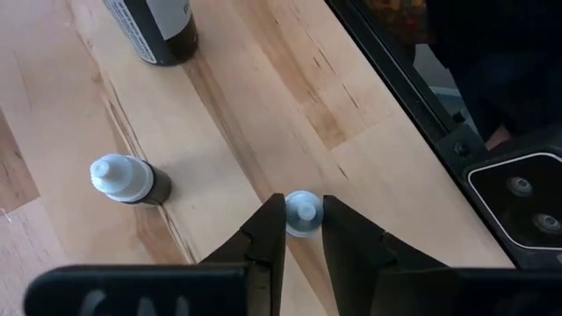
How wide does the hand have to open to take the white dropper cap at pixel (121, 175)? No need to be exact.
Somewhere near 2 centimeters.
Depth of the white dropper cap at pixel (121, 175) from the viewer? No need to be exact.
Estimated at 10 centimeters.
